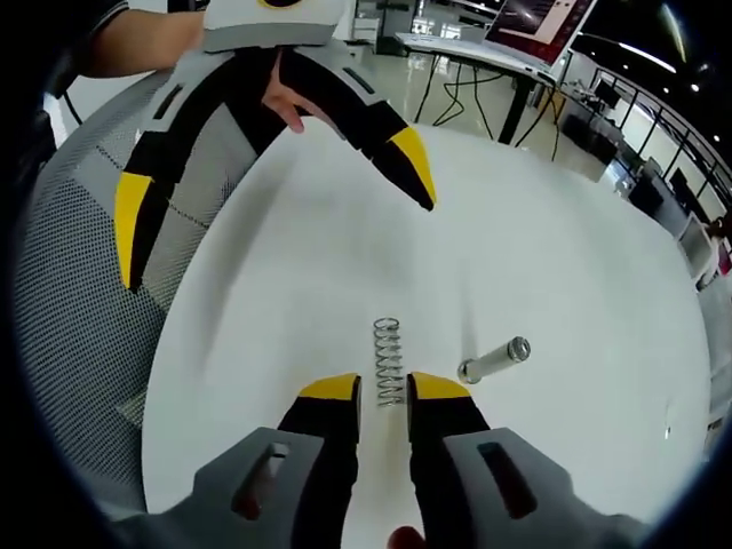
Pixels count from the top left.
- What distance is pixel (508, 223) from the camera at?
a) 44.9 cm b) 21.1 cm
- b
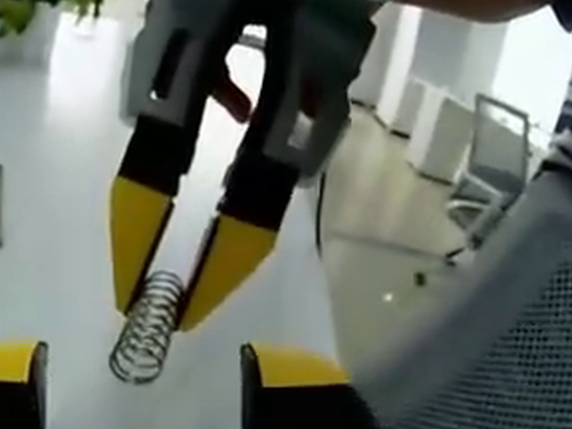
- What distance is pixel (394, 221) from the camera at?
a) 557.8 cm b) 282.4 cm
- b
